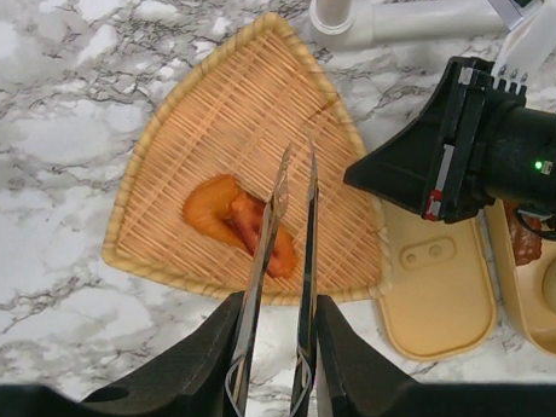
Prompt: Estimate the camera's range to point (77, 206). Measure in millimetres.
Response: It's about 418 mm away.

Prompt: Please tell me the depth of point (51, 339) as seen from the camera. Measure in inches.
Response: The depth is 16.7 in.

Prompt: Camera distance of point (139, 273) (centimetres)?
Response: Maybe 37.4 cm.

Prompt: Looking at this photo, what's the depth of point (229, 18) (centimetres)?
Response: 40.5 cm, roughly.

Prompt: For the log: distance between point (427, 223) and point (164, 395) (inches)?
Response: They're about 13.9 in apart.

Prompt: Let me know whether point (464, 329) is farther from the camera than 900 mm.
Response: No.

